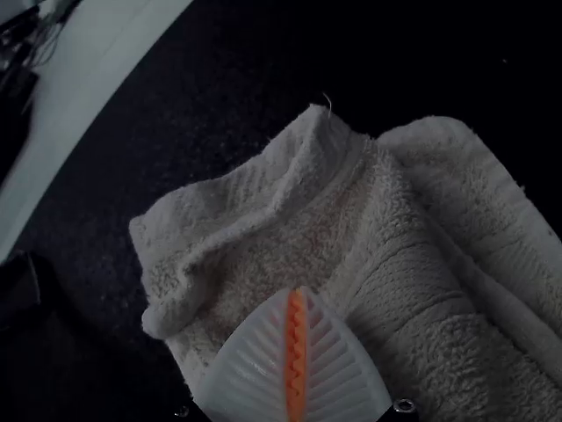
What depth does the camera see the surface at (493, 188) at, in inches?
5.7 inches
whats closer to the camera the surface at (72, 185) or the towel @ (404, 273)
The towel @ (404, 273)
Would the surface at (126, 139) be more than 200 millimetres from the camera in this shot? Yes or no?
Yes
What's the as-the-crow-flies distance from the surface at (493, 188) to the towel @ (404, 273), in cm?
4.6 centimetres
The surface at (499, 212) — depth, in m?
0.142 metres
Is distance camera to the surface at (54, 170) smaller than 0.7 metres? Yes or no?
Yes
